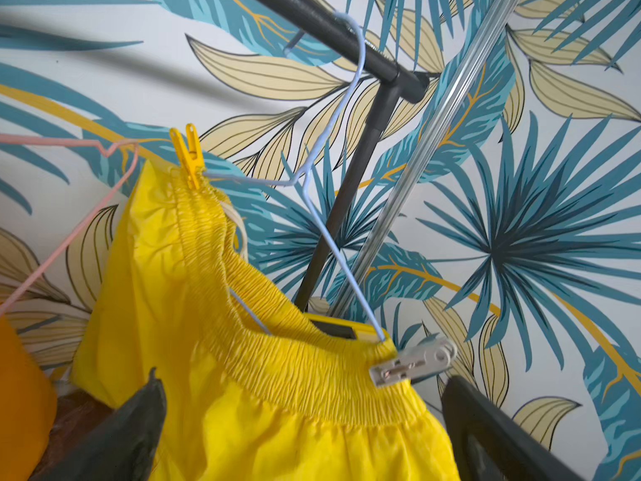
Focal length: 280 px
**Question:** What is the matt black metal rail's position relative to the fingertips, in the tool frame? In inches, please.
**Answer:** About 0.8 inches right, 4.4 inches up and 5.2 inches forward.

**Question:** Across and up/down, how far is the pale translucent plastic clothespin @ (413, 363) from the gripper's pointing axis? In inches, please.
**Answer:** To line the gripper up with the pale translucent plastic clothespin @ (413, 363) in its own frame, it should move 2.7 inches right and 2.5 inches down.

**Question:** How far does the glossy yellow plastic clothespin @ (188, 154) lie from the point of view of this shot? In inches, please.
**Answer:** The camera is 10.2 inches from the glossy yellow plastic clothespin @ (188, 154).

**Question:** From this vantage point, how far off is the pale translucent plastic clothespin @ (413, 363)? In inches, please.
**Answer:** I'd say 7.0 inches.

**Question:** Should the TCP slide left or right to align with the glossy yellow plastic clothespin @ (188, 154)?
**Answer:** Left, that's it.

